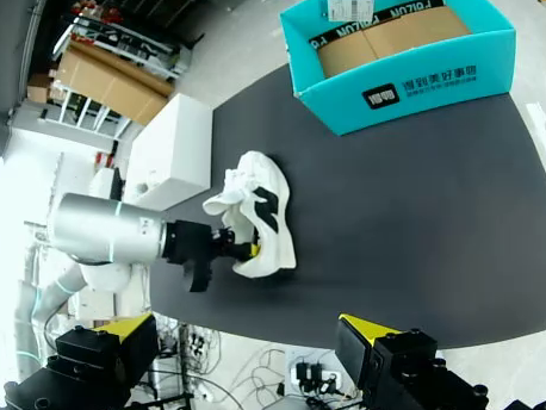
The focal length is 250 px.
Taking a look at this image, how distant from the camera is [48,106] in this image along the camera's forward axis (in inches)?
134.87

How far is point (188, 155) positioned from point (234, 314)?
1.490 feet

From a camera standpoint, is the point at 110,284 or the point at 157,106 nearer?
the point at 110,284

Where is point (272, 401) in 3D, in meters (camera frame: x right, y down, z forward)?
(0.027, 1.203, 1.217)

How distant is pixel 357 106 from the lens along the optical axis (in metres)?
0.40

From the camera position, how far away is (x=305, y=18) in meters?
0.47

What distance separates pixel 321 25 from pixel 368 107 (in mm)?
283

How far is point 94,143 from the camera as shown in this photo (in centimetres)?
432.1

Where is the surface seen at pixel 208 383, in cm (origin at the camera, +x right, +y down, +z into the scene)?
(-48.8, 139.9, 157.9)

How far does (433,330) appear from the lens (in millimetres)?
306

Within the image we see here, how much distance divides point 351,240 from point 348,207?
0.06 metres

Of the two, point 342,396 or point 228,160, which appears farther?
point 342,396

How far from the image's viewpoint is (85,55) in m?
2.23

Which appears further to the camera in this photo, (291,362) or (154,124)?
(291,362)

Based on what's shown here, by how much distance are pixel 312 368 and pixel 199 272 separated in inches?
37.86

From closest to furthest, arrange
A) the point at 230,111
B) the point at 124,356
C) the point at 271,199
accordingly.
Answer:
1. the point at 124,356
2. the point at 271,199
3. the point at 230,111

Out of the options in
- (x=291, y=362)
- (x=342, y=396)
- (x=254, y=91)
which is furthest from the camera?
(x=291, y=362)

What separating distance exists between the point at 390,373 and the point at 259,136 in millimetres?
629

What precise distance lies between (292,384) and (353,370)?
4.147 ft

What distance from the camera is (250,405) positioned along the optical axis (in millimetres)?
1296

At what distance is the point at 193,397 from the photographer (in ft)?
5.37

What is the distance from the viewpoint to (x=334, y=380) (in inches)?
36.65

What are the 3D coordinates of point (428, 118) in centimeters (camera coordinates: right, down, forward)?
(28.8, -16.4, 38.2)
